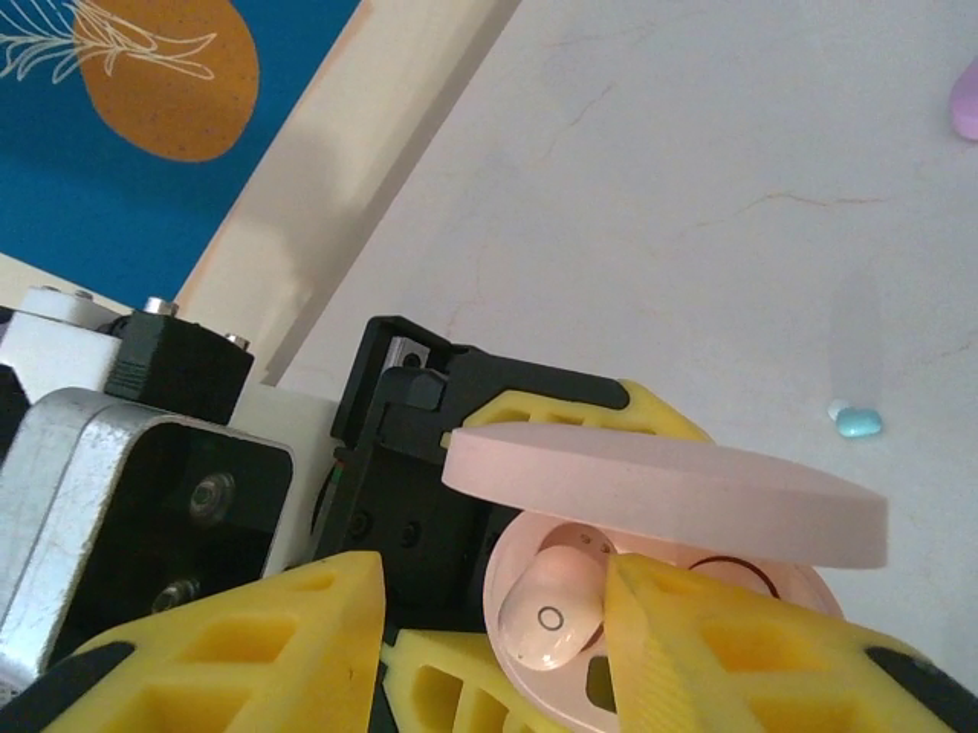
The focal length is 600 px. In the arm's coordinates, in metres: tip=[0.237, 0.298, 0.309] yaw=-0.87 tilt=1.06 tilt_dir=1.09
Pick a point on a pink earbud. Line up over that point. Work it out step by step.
Pink earbud: pixel (547, 616)
Where the gripper would land: (516, 585)
Gap right in the picture ~ 0.005 m
Gap up in the picture ~ -0.005 m
Picture right, in the arm's axes = (cos(yaw), sin(yaw)) = (cos(-0.87), sin(-0.87)) = (0.645, -0.764)
Picture up, in the arm's axes = (-sin(yaw), cos(yaw)) = (0.764, 0.645)
Move = gap right * picture right + gap up * picture up = 0.005 * (0.645, -0.764) + (-0.005) * (0.764, 0.645) = (-0.001, -0.007) m
New position = tip + move = (0.237, 0.298) + (-0.001, -0.007) = (0.236, 0.291) m
Length of the move = sqrt((-0.001)**2 + (-0.007)**2) = 0.007 m
Lined up before the move (within 0.02 m)? 0.007 < 0.02, so yes
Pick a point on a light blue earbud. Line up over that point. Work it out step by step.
Light blue earbud: pixel (856, 420)
Where the gripper would land: (516, 585)
Gap right in the picture ~ 0.050 m
Gap up in the picture ~ 0.112 m
Picture right, in the arm's axes = (cos(yaw), sin(yaw)) = (cos(-0.87), sin(-0.87)) = (0.645, -0.764)
Picture up, in the arm's axes = (-sin(yaw), cos(yaw)) = (0.764, 0.645)
Move = gap right * picture right + gap up * picture up = 0.050 * (0.645, -0.764) + 0.112 * (0.764, 0.645) = (0.118, 0.034) m
New position = tip + move = (0.237, 0.298) + (0.118, 0.034) = (0.355, 0.332) m
Length of the move = sqrt(0.118**2 + 0.034**2) = 0.123 m
Lined up before the move (within 0.02 m)? 0.123 >= 0.02, so no
